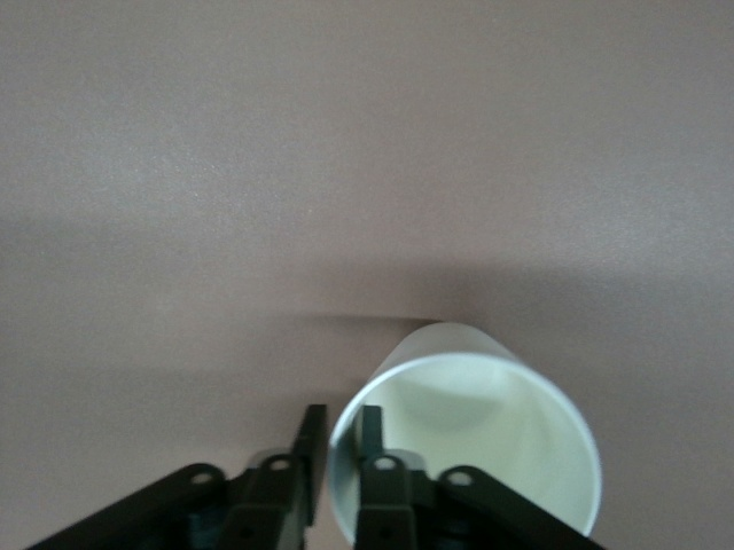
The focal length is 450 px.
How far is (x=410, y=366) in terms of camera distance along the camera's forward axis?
130 mm

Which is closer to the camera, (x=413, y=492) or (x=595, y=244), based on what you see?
(x=413, y=492)

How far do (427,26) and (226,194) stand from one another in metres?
0.116

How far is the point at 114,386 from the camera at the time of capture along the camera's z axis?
0.207 metres

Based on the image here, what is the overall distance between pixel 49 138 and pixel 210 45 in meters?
0.083

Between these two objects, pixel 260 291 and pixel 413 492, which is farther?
pixel 260 291

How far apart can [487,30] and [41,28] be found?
0.638 feet

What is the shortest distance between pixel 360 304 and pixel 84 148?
0.142 meters

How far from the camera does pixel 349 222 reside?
20.2 centimetres

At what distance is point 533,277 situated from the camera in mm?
207

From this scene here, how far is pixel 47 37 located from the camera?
192mm

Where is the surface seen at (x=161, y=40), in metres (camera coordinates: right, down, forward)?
(-0.092, -0.105, 0.193)

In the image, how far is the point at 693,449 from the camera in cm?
21.6

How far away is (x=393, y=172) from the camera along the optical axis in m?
0.201

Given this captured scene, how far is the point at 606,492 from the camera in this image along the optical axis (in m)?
0.217

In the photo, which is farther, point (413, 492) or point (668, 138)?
point (668, 138)

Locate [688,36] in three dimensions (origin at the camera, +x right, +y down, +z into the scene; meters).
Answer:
(0.143, -0.110, 0.198)

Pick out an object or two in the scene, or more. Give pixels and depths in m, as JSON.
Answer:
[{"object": "cup", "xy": [482, 414], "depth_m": 0.196}]
